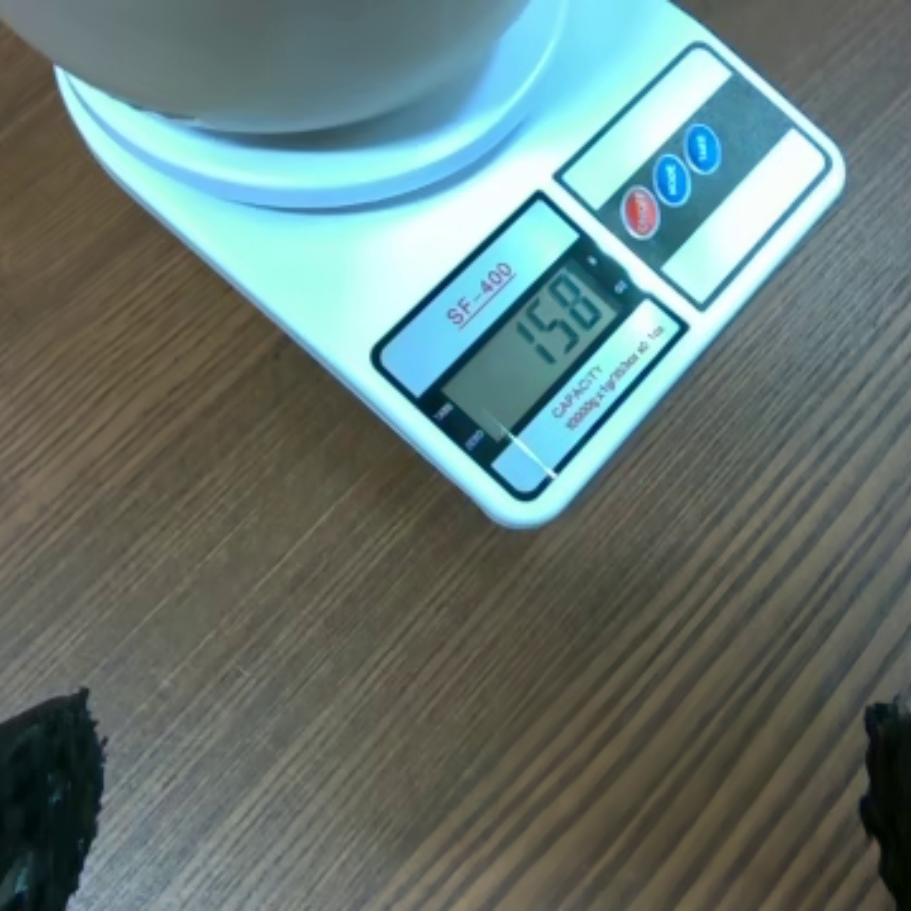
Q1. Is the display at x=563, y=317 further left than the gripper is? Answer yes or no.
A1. no

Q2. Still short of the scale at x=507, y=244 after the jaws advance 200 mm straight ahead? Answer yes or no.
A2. no

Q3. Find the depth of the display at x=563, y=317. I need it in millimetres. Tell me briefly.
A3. Approximately 216 mm.

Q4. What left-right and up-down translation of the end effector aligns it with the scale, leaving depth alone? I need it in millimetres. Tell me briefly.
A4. 2 mm right and 27 mm up, roughly.

